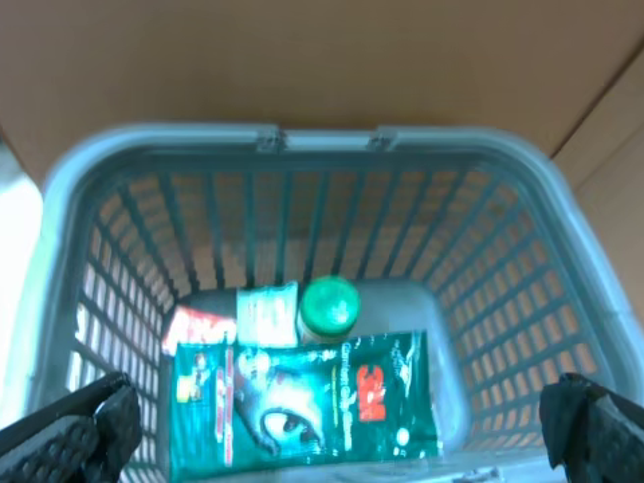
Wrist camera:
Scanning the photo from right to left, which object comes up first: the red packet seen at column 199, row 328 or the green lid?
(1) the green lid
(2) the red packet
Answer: (1) the green lid
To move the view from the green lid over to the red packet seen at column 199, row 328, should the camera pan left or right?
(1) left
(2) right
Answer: (1) left
